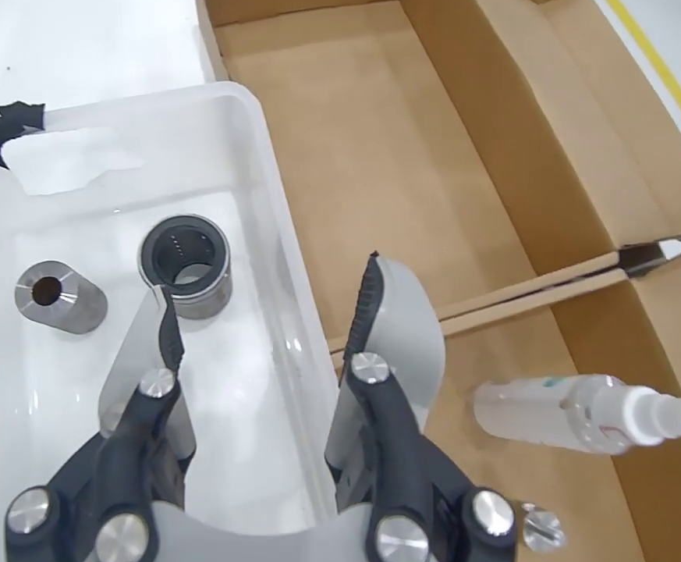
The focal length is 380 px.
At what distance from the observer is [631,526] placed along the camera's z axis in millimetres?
285

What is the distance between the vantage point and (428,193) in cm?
32.4

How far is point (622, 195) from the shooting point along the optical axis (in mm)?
310

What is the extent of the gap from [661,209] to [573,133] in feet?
0.58

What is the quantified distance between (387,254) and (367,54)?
0.20m

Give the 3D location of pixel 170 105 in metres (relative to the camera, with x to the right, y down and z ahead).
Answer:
(-0.095, -0.098, 0.195)

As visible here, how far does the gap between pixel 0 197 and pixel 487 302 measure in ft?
1.03

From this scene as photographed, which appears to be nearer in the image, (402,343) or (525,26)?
(402,343)

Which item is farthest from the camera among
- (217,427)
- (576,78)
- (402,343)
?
(576,78)

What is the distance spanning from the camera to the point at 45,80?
0.28 m

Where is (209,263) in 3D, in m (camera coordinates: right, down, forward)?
(-0.086, -0.012, 0.232)

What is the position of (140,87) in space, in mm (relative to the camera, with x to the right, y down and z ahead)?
(-173, -169, 297)

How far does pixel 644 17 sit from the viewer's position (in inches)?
64.15

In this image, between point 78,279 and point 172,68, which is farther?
point 172,68

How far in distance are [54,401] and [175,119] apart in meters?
0.20

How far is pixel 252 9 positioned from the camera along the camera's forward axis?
12.65 inches

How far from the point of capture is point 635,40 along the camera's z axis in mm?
1550

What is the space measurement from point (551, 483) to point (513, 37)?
0.35m

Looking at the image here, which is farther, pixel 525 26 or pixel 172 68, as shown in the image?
pixel 525 26

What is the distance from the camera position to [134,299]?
0.821ft

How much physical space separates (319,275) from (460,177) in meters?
0.15

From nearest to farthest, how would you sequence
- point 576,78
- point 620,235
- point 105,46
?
point 620,235 < point 105,46 < point 576,78

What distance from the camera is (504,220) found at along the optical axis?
0.33 meters
